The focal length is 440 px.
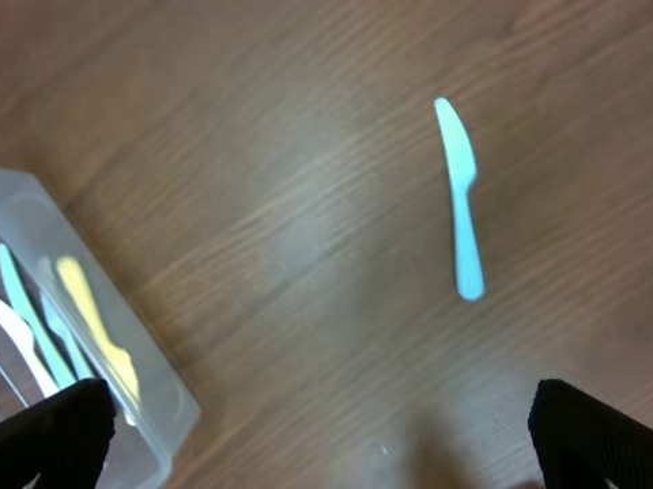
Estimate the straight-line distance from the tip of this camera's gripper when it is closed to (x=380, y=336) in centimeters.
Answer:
31.5

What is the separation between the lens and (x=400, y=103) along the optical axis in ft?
1.25

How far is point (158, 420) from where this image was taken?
35.8 cm

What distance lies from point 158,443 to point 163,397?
7.0 cm

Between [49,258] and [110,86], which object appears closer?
[49,258]

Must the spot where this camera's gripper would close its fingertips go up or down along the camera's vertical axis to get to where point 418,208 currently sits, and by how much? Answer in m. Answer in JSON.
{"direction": "up", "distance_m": 0.066}

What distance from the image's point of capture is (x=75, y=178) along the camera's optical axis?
1.376 feet

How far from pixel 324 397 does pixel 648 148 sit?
1.141 ft

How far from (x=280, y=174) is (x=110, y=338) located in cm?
21.2

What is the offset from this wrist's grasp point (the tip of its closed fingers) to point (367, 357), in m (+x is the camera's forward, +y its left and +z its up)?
(0.310, -0.041, -0.069)

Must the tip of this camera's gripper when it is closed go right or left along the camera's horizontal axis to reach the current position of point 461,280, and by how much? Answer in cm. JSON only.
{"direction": "right", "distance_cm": 12.1}

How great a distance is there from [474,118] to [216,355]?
0.32m

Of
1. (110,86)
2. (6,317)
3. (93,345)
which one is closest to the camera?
(93,345)

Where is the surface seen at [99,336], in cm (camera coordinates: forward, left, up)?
(38.7, 20.2, -8.2)

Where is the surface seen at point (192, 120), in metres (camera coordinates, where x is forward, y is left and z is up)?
(0.401, 0.123, 0.115)

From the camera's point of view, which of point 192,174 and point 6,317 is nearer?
point 192,174

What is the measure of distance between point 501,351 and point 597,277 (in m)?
0.10

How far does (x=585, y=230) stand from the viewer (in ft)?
1.23

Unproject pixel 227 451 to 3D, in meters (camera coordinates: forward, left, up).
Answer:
(0.430, 0.097, -0.204)

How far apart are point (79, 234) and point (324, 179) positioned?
0.25 metres

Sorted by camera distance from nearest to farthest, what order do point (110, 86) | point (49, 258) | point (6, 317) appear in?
point (49, 258), point (110, 86), point (6, 317)

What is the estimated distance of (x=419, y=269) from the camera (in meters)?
0.39

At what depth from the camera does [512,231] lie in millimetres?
381

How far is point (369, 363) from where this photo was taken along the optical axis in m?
0.41

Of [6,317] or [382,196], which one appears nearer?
[382,196]

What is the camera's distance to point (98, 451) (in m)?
0.09

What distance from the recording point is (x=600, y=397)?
1.264 ft
